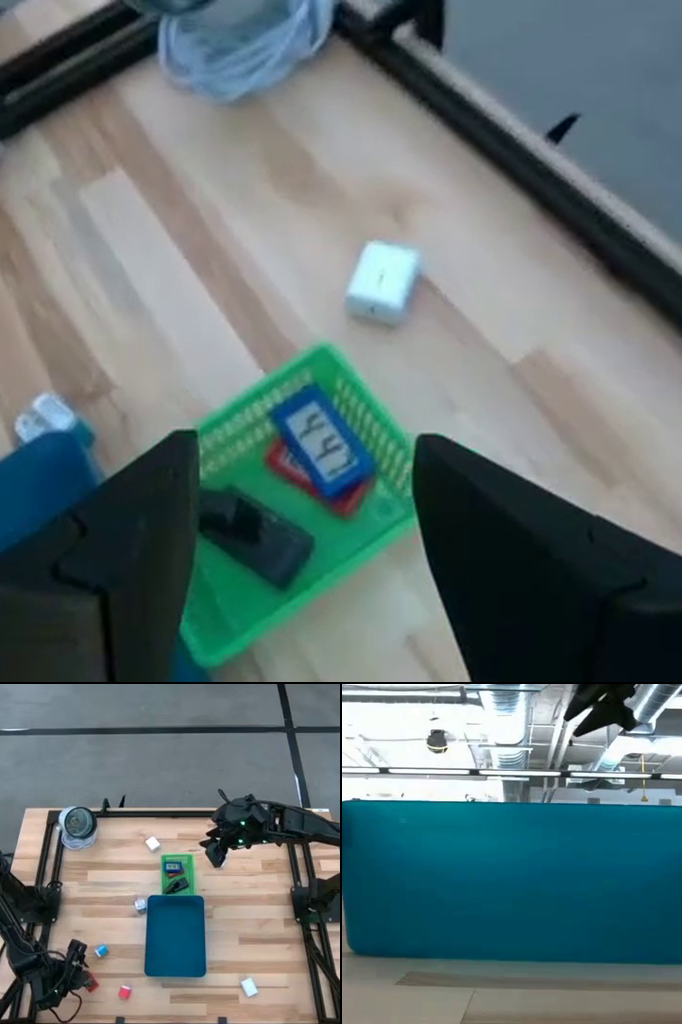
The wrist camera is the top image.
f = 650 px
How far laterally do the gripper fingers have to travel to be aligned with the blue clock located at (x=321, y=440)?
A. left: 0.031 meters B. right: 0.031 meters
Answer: B.
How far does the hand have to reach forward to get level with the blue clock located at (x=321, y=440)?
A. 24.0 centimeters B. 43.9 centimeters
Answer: A.
